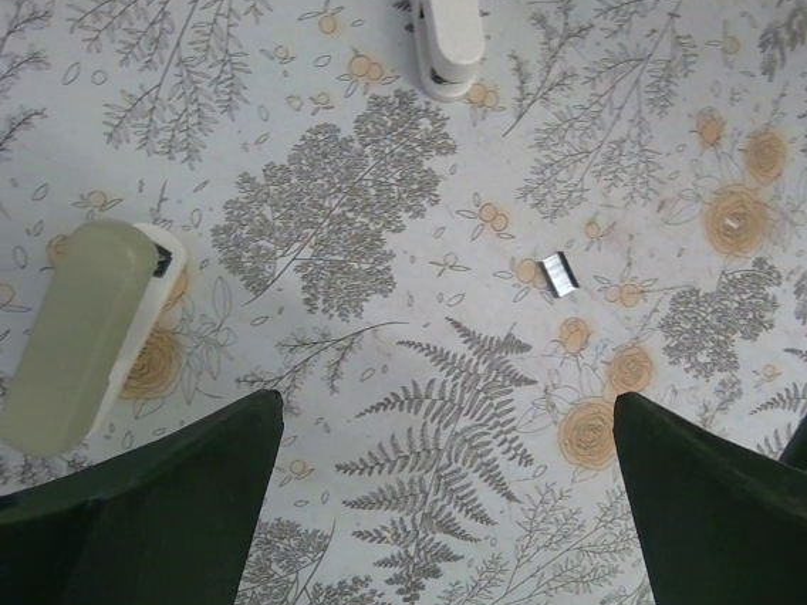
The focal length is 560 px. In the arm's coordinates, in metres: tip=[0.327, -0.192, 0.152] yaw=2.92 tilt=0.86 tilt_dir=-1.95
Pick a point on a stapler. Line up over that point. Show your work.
Stapler: pixel (118, 270)
Going straight down, the gripper lands at: (399, 360)
Error right in the image ≈ -0.112 m
Error up in the image ≈ 0.039 m
Image right, in the arm's axes = (cos(yaw), sin(yaw)) = (cos(2.92), sin(2.92)) = (-0.976, 0.220)
Image up, in the arm's axes = (-sin(yaw), cos(yaw)) = (-0.220, -0.976)
Move = error right × image right + error up × image up = -0.112 × (-0.976, 0.220) + 0.039 × (-0.220, -0.976) = (0.101, -0.063) m
New position = tip + move = (0.327, -0.192) + (0.101, -0.063) = (0.428, -0.255) m
Distance to move = √(0.101² + (-0.063)²) = 0.119 m
Lined up to begin with (within 0.02 m)? 0.119 ≥ 0.02, so no
